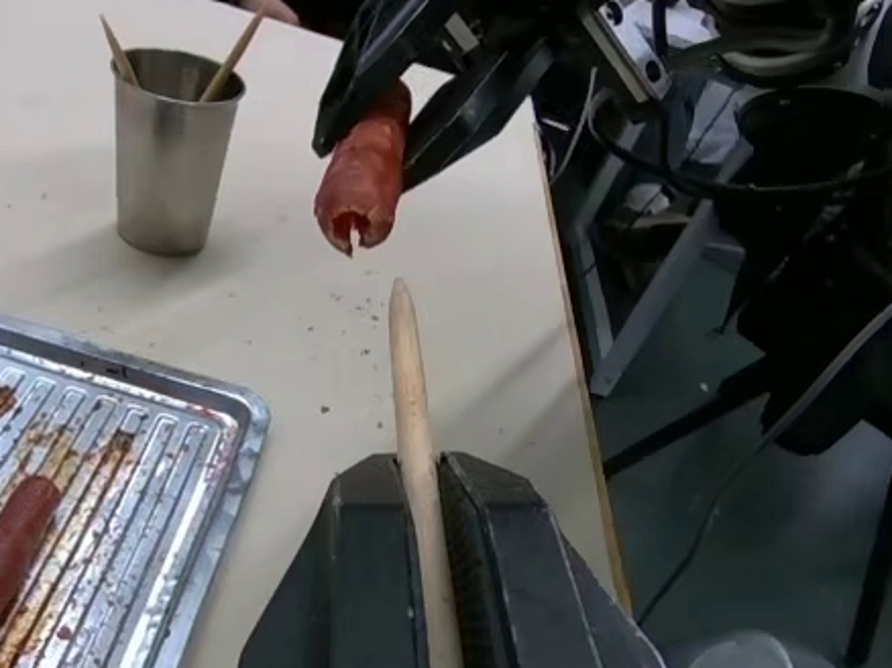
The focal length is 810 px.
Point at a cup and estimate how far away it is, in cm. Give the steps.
Location: (170, 135)
Edge pixels: (137, 247), (186, 53)
Apparent size = √((186 − 137)² + (247 − 53)²) = 200 px
True size ≈ 10.2 cm
Depth = focal length × true size / apparent size = 810 × 10.2 / 200 = 41.3 cm
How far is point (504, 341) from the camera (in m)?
0.449
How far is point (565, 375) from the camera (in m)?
0.436
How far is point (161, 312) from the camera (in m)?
0.399
